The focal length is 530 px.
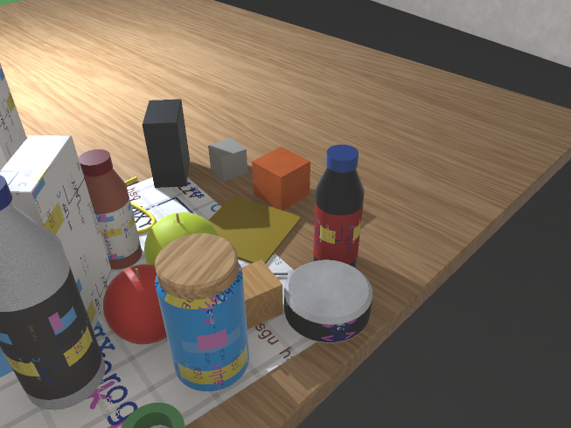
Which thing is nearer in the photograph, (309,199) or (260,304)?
(260,304)

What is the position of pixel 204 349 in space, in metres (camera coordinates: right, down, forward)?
(-0.064, 0.107, 0.413)

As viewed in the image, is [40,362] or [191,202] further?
[191,202]

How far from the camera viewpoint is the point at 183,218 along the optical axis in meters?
0.531

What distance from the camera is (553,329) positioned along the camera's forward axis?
1.348 metres

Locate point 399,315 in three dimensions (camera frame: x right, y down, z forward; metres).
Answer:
(0.115, 0.103, 0.532)

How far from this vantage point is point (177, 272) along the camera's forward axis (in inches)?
15.19

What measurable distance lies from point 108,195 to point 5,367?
0.183 meters

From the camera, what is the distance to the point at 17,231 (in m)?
0.355

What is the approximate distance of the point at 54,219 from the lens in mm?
426

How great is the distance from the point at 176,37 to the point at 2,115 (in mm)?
696

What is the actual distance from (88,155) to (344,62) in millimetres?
648

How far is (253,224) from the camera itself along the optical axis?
2.073 feet

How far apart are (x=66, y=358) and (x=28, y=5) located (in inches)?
48.42

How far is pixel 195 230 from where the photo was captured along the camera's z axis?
0.522 meters

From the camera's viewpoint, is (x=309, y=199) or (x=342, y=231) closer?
(x=342, y=231)

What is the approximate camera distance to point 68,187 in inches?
17.79
